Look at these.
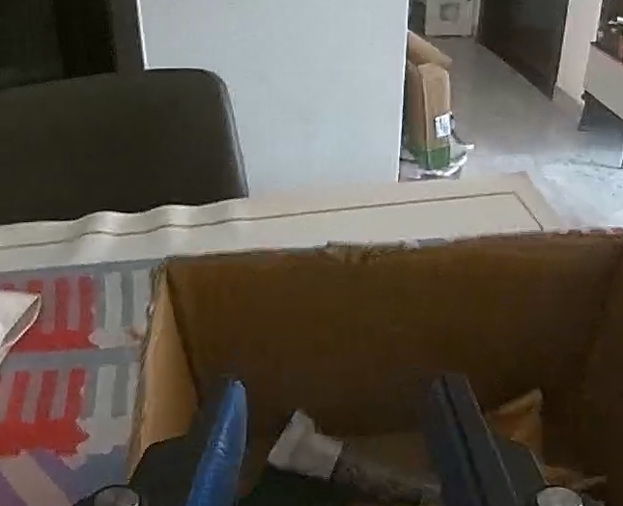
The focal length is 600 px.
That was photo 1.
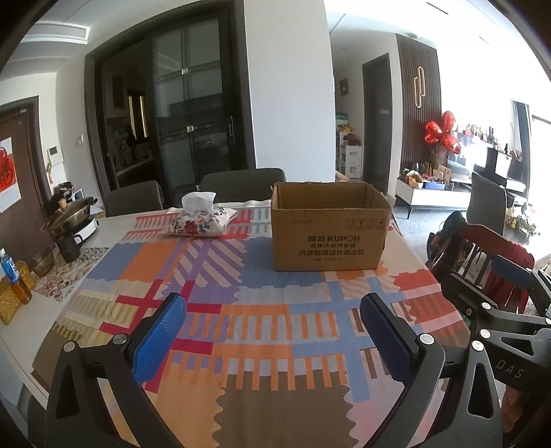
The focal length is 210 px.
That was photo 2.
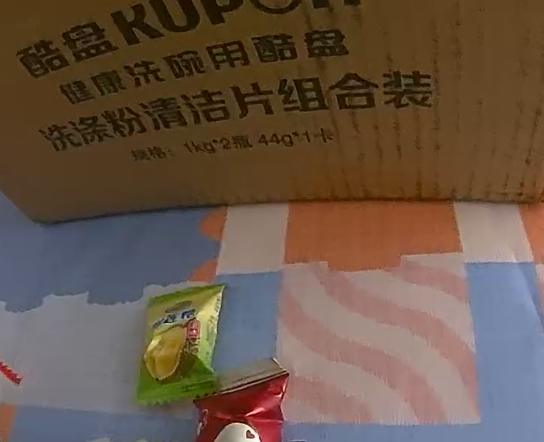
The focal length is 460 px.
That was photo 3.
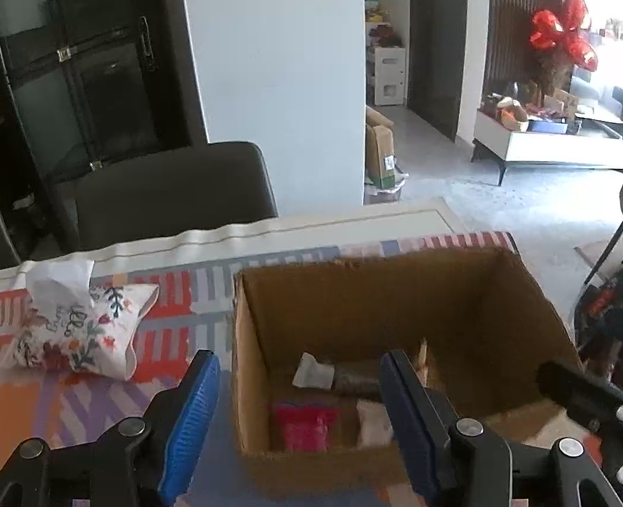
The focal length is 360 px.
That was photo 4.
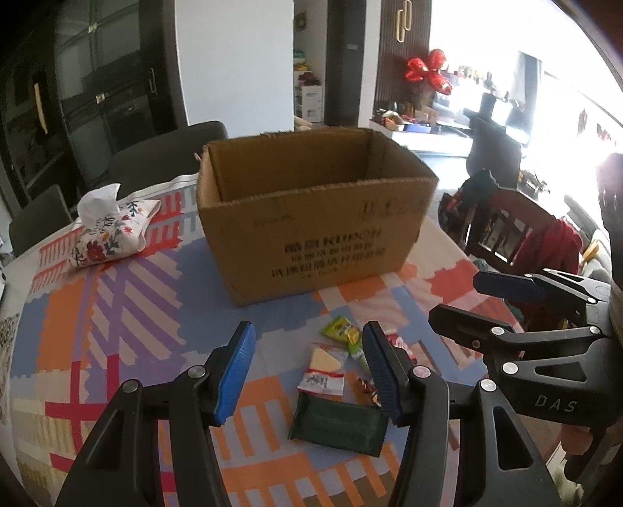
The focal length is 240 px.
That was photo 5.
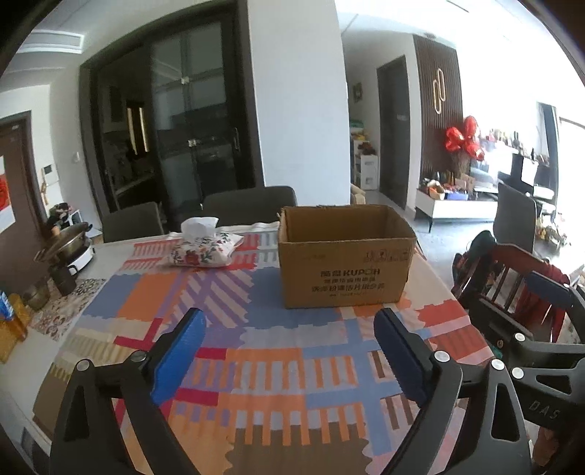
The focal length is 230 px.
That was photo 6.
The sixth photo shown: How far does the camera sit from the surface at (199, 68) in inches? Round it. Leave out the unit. 44
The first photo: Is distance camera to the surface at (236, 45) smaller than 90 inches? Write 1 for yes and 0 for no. 1
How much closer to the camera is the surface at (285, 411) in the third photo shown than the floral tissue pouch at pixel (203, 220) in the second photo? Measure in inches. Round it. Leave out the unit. 18
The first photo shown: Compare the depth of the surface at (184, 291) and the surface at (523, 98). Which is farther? surface at (523, 98)
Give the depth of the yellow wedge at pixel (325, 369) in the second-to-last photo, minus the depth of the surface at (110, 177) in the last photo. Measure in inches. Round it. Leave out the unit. -51
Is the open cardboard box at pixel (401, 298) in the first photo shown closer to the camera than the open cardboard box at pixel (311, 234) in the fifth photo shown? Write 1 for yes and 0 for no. 0
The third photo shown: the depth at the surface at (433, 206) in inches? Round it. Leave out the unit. 6
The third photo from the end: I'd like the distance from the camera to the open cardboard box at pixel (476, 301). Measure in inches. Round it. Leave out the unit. 13
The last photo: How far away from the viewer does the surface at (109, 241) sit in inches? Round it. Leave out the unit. 34
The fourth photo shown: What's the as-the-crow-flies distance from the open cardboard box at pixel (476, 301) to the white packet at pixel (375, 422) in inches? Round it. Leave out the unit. 6
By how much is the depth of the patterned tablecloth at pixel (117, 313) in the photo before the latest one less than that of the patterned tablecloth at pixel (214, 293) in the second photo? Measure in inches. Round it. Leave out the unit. 6
